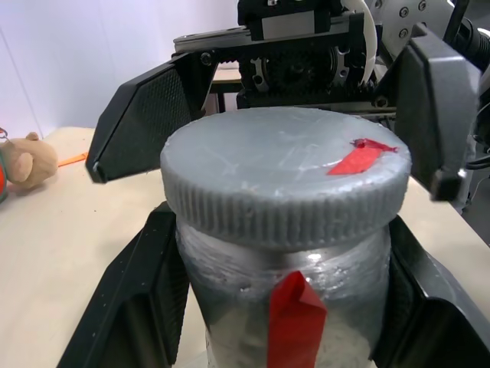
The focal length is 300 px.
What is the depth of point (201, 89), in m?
0.120
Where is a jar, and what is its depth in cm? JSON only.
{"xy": [235, 251], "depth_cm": 5.7}
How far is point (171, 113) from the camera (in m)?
0.102
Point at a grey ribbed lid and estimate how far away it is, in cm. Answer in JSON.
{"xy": [272, 166], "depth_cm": 5.7}
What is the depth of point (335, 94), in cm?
12.1
